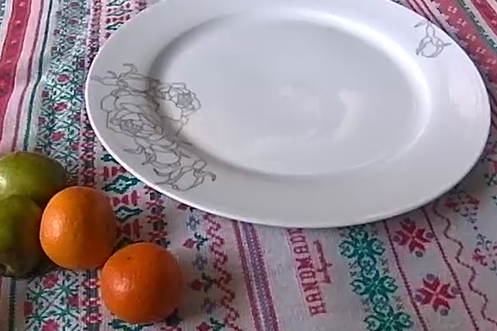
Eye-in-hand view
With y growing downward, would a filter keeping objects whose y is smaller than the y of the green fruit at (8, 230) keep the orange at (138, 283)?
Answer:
no
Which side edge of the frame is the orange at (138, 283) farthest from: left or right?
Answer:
right
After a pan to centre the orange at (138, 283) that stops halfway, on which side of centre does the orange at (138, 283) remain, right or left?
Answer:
left
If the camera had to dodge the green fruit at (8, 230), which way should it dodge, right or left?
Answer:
right
